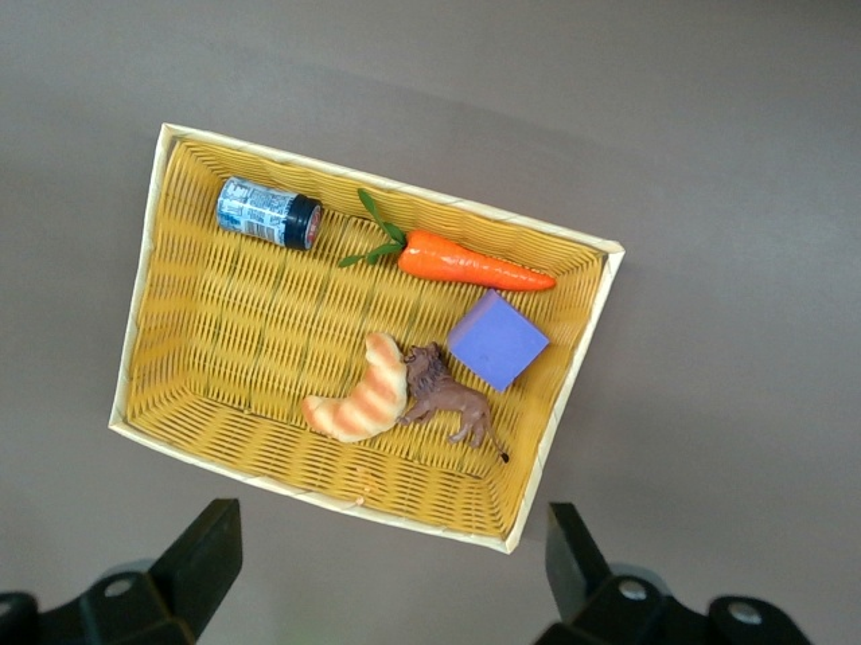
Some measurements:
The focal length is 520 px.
Q: distance left right from fingers to the yellow basket at (390, 188), in cm? No need to be exact.
A: 2 centimetres to the left
Q: Looking at the wrist feed, should the fingers be moved up or down to point at the yellow basket at (390, 188)?
A: Up
Q: If the hand keeps moving straight where it points, how far until the fingertips are level with the yellow basket at (390, 188), in cm? No need to be exact.
A: About 27 centimetres
